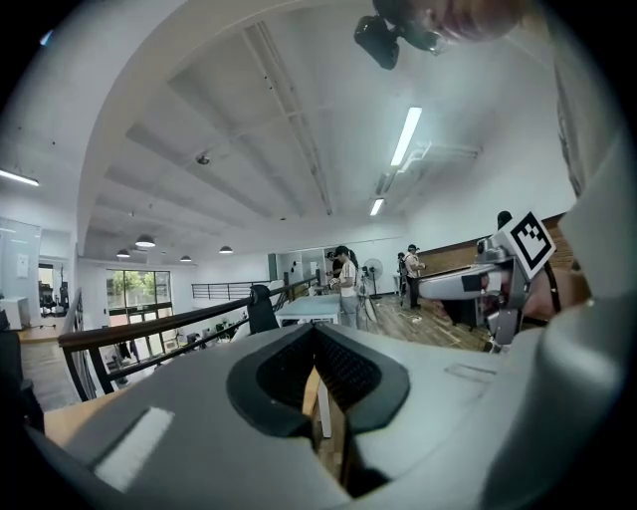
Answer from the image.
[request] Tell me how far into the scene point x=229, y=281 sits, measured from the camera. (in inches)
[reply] 246.5
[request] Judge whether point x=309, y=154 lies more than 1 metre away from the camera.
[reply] yep
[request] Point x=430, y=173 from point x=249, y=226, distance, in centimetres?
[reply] 685.6
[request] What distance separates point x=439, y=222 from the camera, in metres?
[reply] 3.393
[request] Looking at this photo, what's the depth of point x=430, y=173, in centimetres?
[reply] 293.7
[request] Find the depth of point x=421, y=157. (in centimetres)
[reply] 183.9
